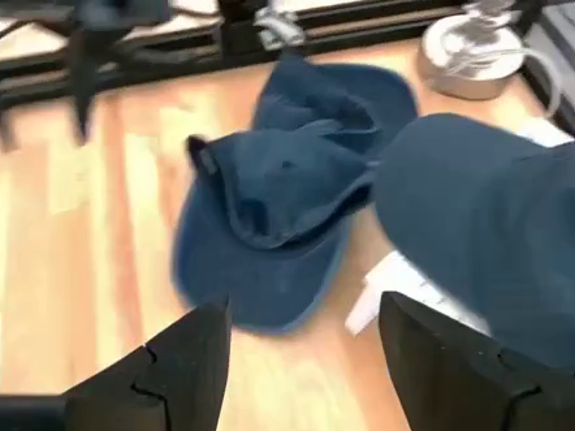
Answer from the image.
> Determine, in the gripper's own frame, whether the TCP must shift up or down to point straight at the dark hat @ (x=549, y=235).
Down
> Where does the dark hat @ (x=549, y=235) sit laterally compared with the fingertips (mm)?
148 mm right
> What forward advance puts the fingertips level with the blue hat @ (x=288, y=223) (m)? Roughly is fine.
Approx. 0.32 m
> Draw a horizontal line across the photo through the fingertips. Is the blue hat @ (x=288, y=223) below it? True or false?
False
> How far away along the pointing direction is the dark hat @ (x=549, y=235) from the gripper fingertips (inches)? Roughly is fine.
Approx. 5 in
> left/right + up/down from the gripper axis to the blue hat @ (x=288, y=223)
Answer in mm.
16 mm right, 86 mm down
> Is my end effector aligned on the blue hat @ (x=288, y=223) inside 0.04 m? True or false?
False
